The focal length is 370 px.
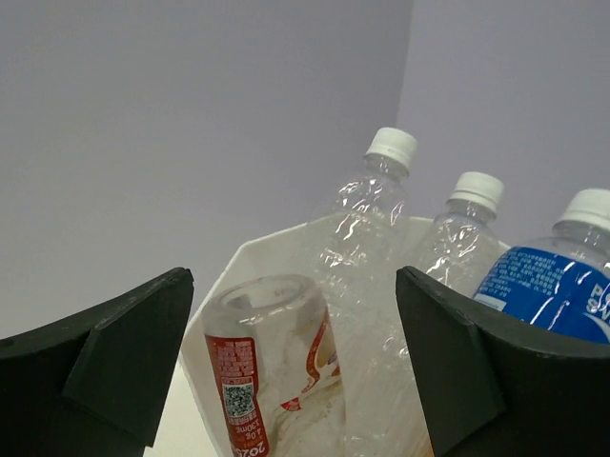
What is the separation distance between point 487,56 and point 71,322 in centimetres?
48.7

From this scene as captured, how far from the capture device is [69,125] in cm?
34.7

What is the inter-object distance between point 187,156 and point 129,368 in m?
0.360

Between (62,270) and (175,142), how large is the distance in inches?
7.38

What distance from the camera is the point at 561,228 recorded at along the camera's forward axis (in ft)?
0.622

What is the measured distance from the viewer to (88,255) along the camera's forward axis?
41.2cm

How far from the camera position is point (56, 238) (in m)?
0.386

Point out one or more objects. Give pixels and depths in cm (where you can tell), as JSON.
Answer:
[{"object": "red-labelled bottle", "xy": [272, 371]}, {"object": "blue-labelled bottle", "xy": [552, 295], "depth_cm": 16.6}]

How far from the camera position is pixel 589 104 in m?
0.358

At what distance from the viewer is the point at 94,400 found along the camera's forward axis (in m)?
0.083

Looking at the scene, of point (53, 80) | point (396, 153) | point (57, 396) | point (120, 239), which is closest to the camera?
point (57, 396)

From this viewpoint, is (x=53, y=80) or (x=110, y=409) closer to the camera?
(x=110, y=409)

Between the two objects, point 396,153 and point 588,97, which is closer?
point 396,153

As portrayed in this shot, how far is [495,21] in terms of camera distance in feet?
1.345

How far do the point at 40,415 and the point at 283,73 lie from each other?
439mm

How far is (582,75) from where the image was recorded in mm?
356

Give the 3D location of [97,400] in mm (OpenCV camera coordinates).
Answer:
(-48, 38, 84)

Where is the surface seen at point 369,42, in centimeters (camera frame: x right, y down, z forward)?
(8.1, -25.2, 48.8)
